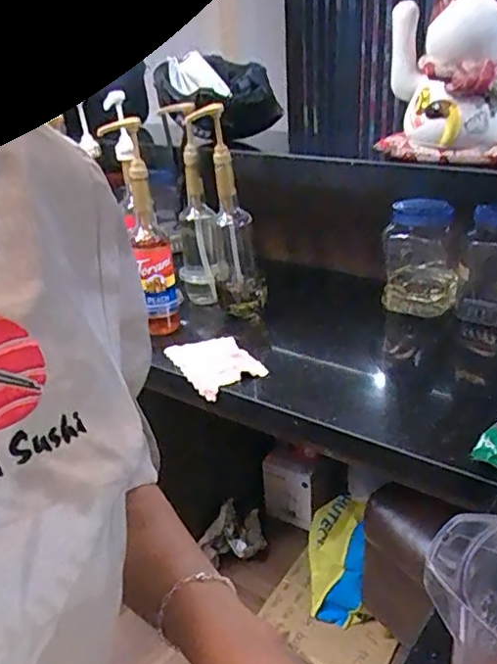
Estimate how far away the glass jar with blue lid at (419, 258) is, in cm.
113.6
